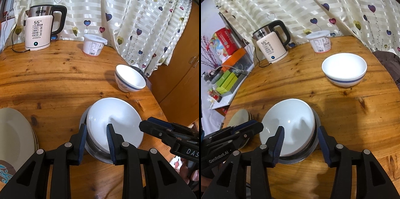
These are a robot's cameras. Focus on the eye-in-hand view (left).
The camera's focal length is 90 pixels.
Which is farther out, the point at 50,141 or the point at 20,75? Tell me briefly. Probably the point at 20,75.
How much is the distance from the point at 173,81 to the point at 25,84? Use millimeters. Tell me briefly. roughly 1115 mm
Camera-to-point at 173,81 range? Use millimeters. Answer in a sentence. That's 725 mm.
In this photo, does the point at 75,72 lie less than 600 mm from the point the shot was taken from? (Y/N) Y
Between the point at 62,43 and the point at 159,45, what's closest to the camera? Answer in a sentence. The point at 62,43 sits closer.
